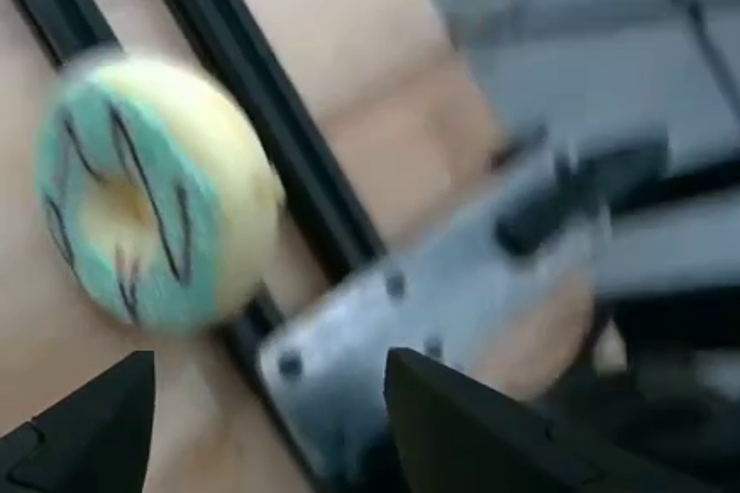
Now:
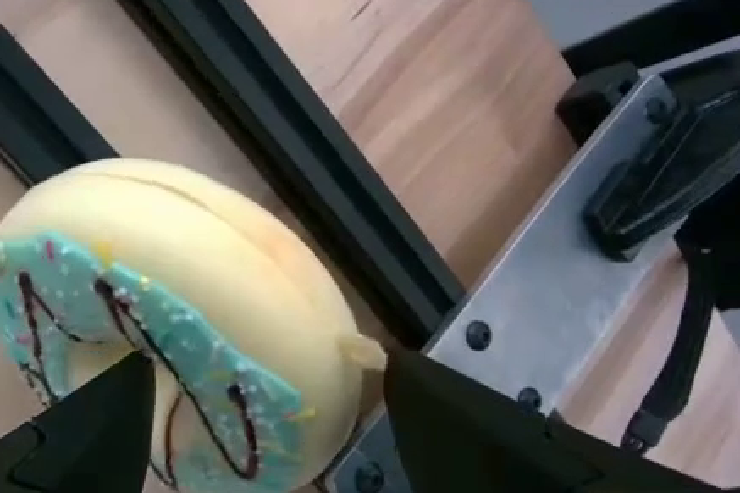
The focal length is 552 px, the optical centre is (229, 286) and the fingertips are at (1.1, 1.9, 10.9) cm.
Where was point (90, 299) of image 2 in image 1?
[104, 126]
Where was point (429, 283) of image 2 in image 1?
[357, 235]
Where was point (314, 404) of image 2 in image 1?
[231, 206]
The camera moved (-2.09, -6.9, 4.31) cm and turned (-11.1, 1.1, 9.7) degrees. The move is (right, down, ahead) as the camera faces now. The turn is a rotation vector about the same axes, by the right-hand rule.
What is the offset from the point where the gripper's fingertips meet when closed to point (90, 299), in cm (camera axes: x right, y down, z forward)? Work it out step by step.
Match in image 1: (104, 126)
Lens distortion: small
Corrected for the turn = (104, 126) rotated by (11.1, -1.1, -9.7) degrees = (46, 28)
Disparity in y = 28 - 299 = -271 px
Pixels from centre = 28 - 286 = -258 px
Depth = (focal length * move down - pixels from centre * move ahead) / disparity = (552 * (-6.9) - (-258) * 4.31) / (-271) = (-3808.8 - (-1111.98)) / (-271) = -2696.82 / (-271) = 10.0 cm
Right of the camera = (x - centre x) * depth / focal length = (90 - 229) * 10.0 / 552 = -2.5 cm
Down from the camera = (y - centre y) * depth / focal length = (299 - 286) * 10.0 / 552 = 0.2 cm
From the fingertips = (right, down, depth) - fingertips = (-2.5, 0.2, 10.0) - (1.1, 1.9, 10.9) = (-3.6, -1.7, -0.9) cm
Is that point where the fingertips would close? no
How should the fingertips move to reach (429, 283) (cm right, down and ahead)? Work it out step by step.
Match in image 1: (357, 235)
Lens distortion: small
Corrected for the turn = (357, 235) rotated by (11.1, -1.1, -9.7) degrees = (331, 104)
Disparity in y = 104 - 283 = -179 px
Pixels from centre = 104 - 286 = -182 px
Depth = (focal length * move down - pixels from centre * move ahead) / disparity = (552 * (-6.9) - (-182) * 4.31) / (-179) = (-3808.8 - (-784.42)) / (-179) = -3024.38 / (-179) = 16.9 cm
Right of the camera = (x - centre x) * depth / focal length = (429 - 229) * 16.9 / 552 = 6.1 cm
Down from the camera = (y - centre y) * depth / focal length = (283 - 286) * 16.9 / 552 = -0.1 cm
From the fingertips = (right, down, depth) - fingertips = (6.1, -0.1, 16.9) - (1.1, 1.9, 10.9) = (5.0, -2.0, 6.0) cm
Is that point where the fingertips would close? no
